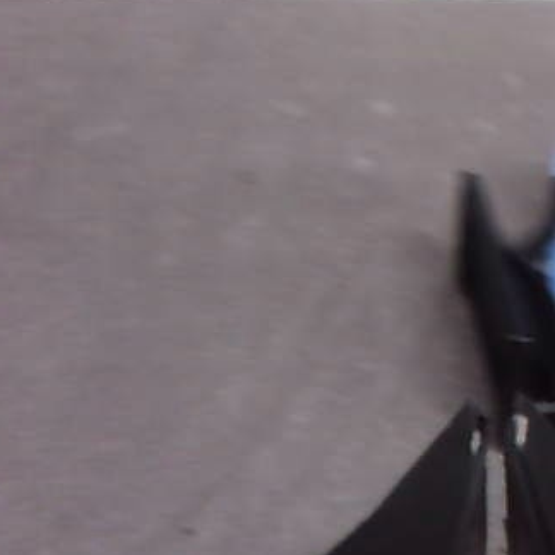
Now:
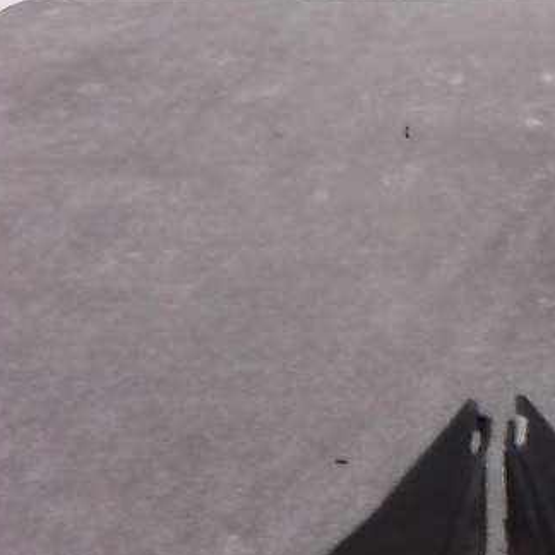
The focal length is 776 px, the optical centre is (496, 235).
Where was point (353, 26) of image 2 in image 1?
[195, 39]
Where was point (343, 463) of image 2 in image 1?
[192, 533]
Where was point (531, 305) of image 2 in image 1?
[352, 368]
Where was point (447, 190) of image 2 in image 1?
[284, 247]
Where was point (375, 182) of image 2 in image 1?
[219, 239]
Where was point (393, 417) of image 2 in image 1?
[234, 486]
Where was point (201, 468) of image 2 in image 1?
[77, 546]
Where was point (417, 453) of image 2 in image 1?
[253, 518]
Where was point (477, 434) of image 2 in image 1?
on the gripper
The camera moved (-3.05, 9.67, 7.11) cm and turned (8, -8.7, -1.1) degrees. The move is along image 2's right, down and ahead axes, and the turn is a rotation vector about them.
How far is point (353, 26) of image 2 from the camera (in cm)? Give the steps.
Same point in image 1: (195, 39)
Lens distortion: small
Without the rotation = (195, 39) rotated by (-8, 8.7, 1.1) degrees = (332, 153)
Disparity in y = 153 - 26 = 127 px
Pixels from centre = 153 - 235 = -82 px
Depth = (focal length · move down - pixels from centre · move ahead) / disparity = (776 · 9.67 - (-82) · 7.11) / 127 = (7503.92 - (-583.02)) / 127 = 8086.94 / 127 = 63.7 cm
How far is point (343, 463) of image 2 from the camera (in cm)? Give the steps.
Same point in image 1: (192, 533)
Lens distortion: small
Without the rotation = (192, 533) rotated by (-8, 8.7, 1.1) degrees = (300, 642)
Disparity in y = 642 - 463 = 179 px
Pixels from centre = 642 - 235 = 407 px
Depth = (focal length · move down - pixels from centre · move ahead) / disparity = (776 · 9.67 - 407 · 7.11) / 179 = (7503.92 - 2893.77) / 179 = 4610.15 / 179 = 25.8 cm
